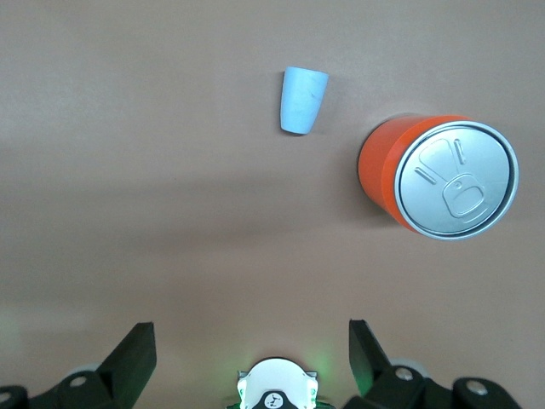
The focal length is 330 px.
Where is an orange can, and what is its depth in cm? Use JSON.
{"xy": [441, 172], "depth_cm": 43.7}
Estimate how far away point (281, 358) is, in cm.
75.9
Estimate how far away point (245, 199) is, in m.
0.669
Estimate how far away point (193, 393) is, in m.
0.794
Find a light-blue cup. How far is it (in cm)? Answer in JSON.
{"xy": [303, 89], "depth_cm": 55.6}
